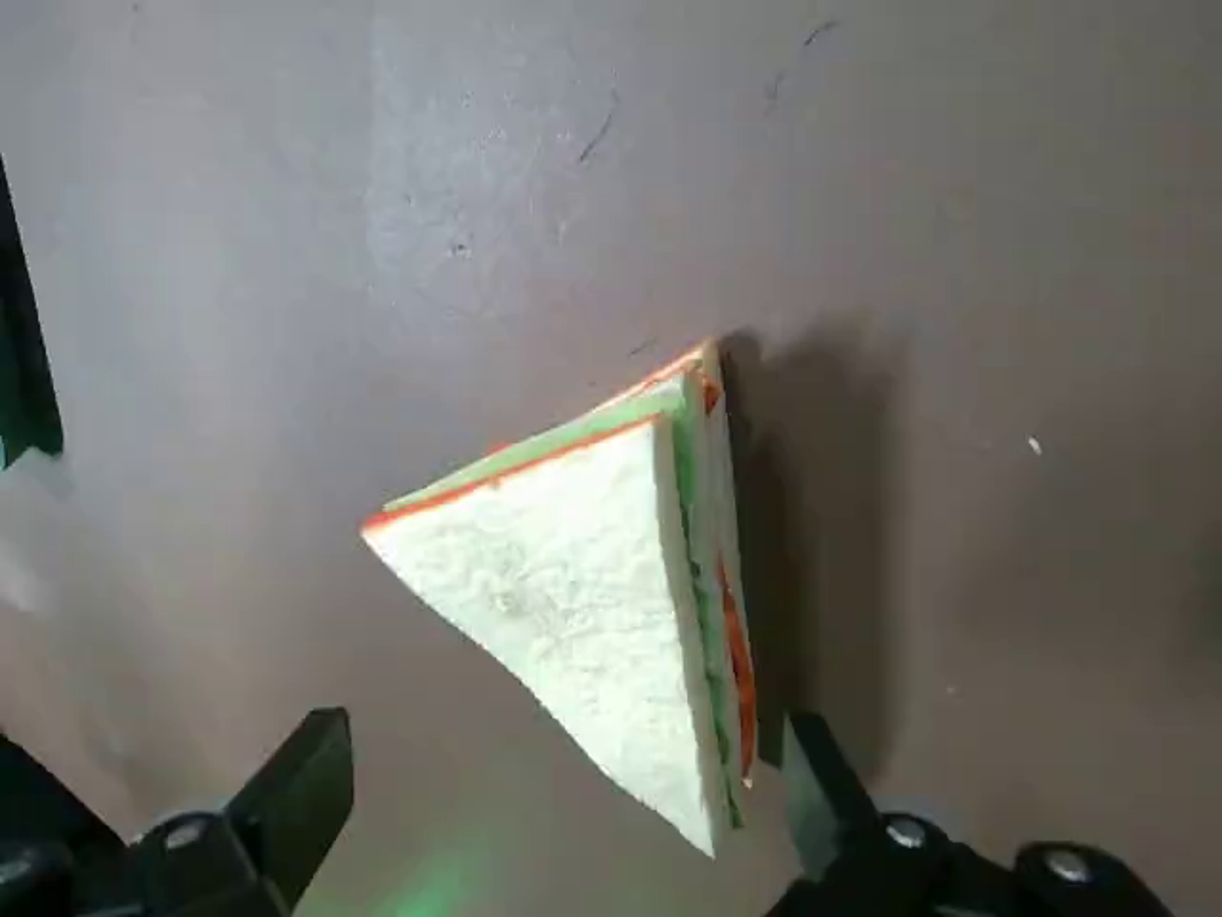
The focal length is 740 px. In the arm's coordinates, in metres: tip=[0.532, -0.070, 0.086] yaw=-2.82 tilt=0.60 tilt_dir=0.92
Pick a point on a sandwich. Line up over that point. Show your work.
Sandwich: pixel (575, 595)
Going straight down, the gripper lands at: (655, 620)
Offset right in the image: about -0.023 m
Offset up in the image: about 0.000 m
Image right, in the arm's axes = (cos(yaw), sin(yaw)) = (cos(-2.82), sin(-2.82)) = (-0.949, -0.316)
Image up, in the arm's axes = (-sin(yaw), cos(yaw)) = (0.316, -0.949)
Move = offset right * image right + offset up * image up = -0.023 * (-0.949, -0.316) + 0.000 * (0.316, -0.949) = (0.022, 0.007) m
Goal = tip + move = (0.532, -0.070) + (0.022, 0.007) = (0.554, -0.063) m
Length of the move = sqrt(0.022^2 + 0.007^2) = 0.023 m
Lined up to begin with (within 0.02 m)? 0.023 >= 0.02, so no
